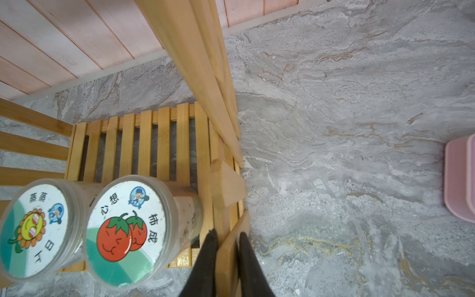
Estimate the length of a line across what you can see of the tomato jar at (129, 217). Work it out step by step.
Physical size ~ 8.2 cm
Edge pixels: (104, 188), (169, 263)
Size in the image = sqrt((169 - 104)**2 + (263 - 188)**2) = 99 px
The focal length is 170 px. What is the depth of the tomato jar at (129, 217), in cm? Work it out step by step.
Distance = focal length * physical size / size in the image = 170 * 8.2 / 99 = 14.1 cm
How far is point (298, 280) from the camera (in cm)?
20.1
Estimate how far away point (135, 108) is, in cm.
31.0
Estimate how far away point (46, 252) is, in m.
0.149
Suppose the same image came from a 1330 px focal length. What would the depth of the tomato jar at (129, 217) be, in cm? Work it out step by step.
Distance = focal length * physical size / size in the image = 1330 * 8.2 / 99 = 110.2 cm
